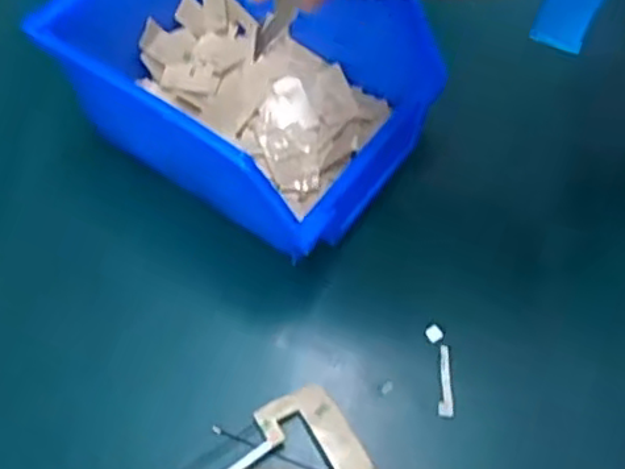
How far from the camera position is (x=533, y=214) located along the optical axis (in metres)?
0.344

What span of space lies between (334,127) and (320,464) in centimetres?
14.8

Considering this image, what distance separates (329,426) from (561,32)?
0.162 metres

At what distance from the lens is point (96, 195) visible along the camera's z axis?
1.200 feet

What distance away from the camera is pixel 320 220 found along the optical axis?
0.996ft

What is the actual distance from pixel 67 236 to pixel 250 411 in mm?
123

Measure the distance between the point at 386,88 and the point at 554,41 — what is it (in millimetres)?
105

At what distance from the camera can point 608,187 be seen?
13.51 inches

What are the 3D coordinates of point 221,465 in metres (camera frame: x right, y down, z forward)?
(-0.034, 0.086, 0.286)

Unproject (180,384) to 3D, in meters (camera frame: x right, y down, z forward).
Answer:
(-0.054, 0.061, 0.315)

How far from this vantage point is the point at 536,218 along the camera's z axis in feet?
1.126

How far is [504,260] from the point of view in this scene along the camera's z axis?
33.9 centimetres

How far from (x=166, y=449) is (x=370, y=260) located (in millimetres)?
117

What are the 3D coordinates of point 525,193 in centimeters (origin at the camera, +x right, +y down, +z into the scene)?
(9.4, -1.8, 34.6)

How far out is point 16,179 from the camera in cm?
36.2

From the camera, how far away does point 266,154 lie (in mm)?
345

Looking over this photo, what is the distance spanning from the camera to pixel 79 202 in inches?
14.32

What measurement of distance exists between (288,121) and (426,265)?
0.089m
